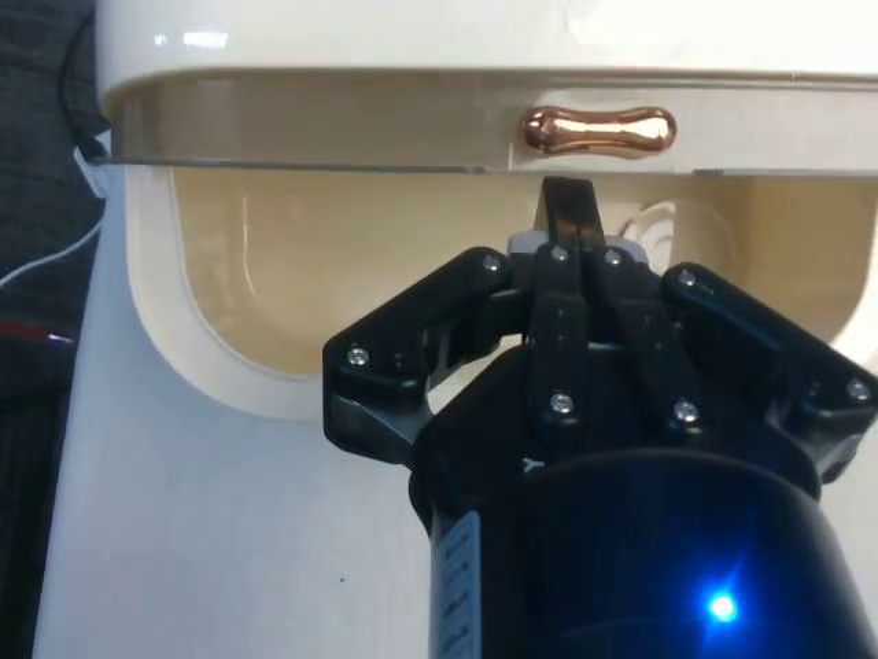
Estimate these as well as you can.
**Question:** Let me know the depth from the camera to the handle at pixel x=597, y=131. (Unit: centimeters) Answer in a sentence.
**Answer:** The handle at pixel x=597, y=131 lies at roughly 24.1 cm from the camera.

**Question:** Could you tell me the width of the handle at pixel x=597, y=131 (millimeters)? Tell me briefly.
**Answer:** In reality, the handle at pixel x=597, y=131 is 12 mm wide.

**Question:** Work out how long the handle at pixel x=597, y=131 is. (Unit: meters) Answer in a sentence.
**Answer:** In real life, the handle at pixel x=597, y=131 is about 0.045 m long.

